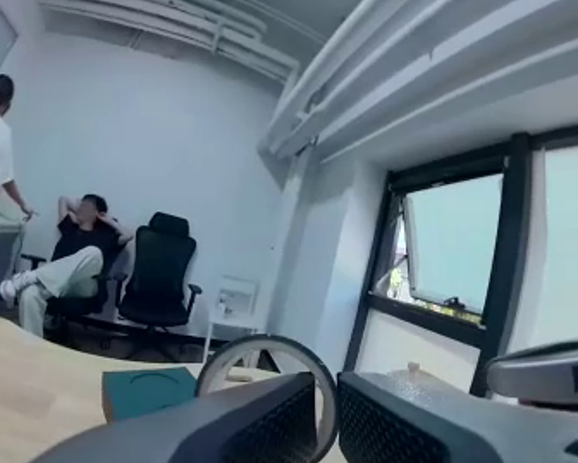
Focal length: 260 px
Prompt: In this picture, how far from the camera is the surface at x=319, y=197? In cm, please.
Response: 220.6 centimeters

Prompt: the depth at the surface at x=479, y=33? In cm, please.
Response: 73.1 centimeters

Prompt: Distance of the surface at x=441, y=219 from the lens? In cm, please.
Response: 147.2 centimeters

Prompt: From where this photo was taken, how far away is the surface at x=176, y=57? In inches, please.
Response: 93.8 inches

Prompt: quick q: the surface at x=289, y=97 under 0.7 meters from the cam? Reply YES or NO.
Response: NO

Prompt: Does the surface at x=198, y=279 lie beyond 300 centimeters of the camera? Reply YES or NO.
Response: NO

